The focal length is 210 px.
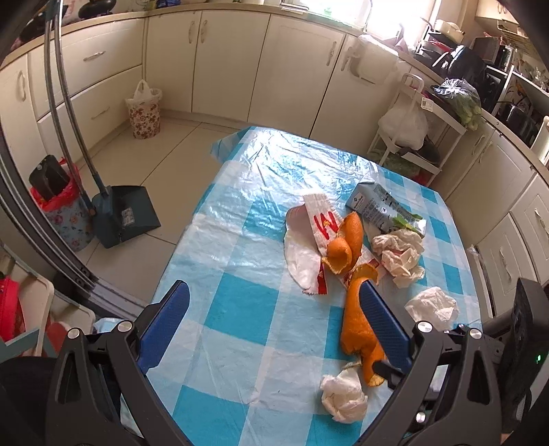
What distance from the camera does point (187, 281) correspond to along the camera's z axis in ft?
0.59

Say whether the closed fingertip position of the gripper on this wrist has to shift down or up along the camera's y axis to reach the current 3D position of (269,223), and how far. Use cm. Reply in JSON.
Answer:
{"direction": "up", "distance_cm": 3.4}

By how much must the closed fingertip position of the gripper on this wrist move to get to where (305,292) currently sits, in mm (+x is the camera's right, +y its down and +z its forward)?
(32, 34, 71)

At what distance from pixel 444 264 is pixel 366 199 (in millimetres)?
202

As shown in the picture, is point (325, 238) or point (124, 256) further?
point (124, 256)

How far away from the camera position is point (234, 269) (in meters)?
0.20

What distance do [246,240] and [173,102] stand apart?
1285 mm

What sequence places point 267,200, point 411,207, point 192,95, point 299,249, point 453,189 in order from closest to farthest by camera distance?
1. point 299,249
2. point 267,200
3. point 411,207
4. point 453,189
5. point 192,95

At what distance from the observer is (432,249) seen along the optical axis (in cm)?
29.1

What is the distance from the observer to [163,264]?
612 millimetres

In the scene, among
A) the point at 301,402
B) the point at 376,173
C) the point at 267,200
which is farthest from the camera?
the point at 376,173

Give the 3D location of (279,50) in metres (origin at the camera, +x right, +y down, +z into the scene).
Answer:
(0.029, -0.843, 0.778)

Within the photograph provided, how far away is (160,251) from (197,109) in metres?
0.92

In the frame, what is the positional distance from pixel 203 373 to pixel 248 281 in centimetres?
9.6

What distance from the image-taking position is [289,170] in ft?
1.05

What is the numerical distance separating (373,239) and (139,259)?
67.7 centimetres

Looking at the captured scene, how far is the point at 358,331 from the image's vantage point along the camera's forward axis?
159mm

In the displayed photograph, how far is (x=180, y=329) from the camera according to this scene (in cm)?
14.9

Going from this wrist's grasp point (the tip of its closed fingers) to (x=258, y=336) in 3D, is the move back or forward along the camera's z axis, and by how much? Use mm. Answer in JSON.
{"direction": "forward", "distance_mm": 33}

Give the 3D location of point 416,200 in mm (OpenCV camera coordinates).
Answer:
(298, -47, 367)

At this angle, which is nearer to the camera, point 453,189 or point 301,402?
point 301,402

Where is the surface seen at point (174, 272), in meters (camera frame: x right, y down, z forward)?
(-0.093, 0.047, 0.180)

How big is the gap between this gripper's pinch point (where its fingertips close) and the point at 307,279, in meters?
0.09

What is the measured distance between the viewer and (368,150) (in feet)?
3.56

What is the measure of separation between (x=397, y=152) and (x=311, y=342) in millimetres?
859

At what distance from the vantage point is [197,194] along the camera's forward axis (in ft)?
2.71
